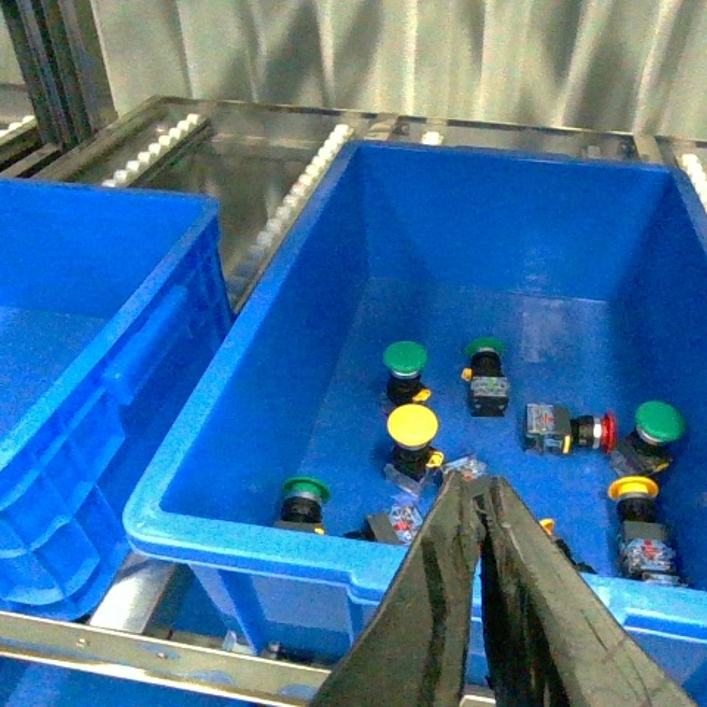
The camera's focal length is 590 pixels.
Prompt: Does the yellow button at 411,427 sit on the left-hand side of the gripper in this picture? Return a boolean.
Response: True

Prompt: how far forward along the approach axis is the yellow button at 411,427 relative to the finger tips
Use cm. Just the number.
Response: 28.5

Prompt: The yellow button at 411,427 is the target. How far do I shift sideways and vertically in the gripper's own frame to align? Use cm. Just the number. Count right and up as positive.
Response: [-1.6, -20.0]

